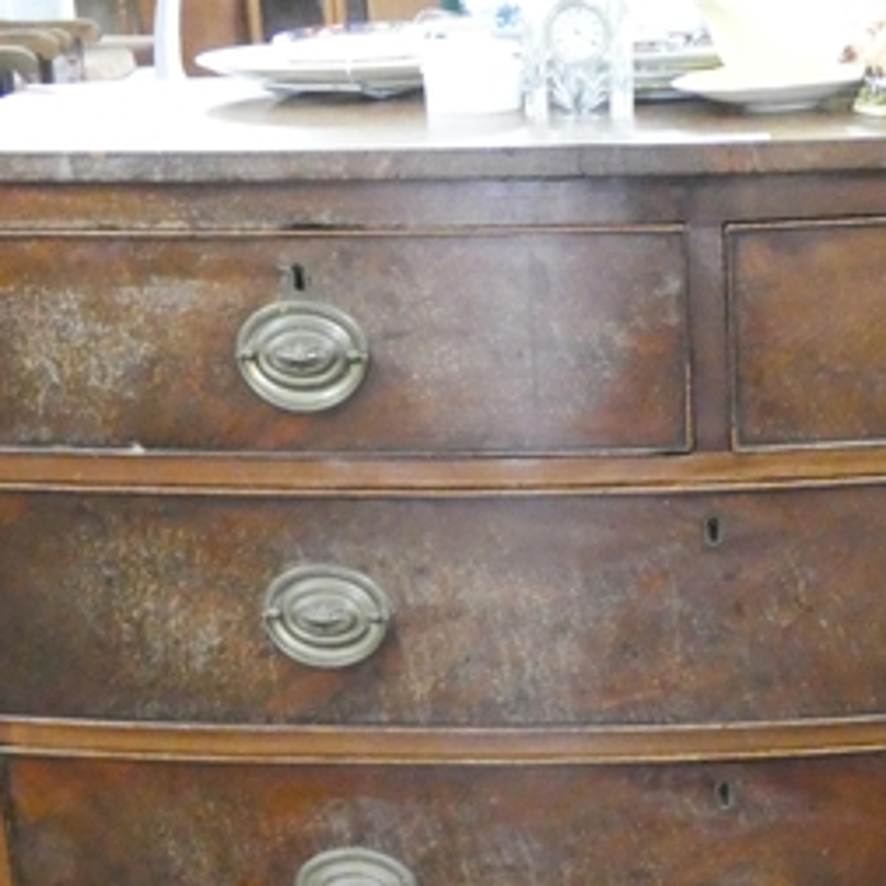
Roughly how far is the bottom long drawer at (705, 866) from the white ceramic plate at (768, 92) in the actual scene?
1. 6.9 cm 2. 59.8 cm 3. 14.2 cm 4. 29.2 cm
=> 2
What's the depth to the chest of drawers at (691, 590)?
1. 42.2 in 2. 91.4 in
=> 2
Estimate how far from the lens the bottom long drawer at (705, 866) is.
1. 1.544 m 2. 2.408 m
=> 2
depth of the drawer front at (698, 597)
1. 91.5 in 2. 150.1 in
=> 1
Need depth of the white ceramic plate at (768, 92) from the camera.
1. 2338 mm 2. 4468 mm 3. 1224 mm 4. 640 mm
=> 1
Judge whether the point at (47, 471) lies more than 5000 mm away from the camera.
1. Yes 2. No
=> 2
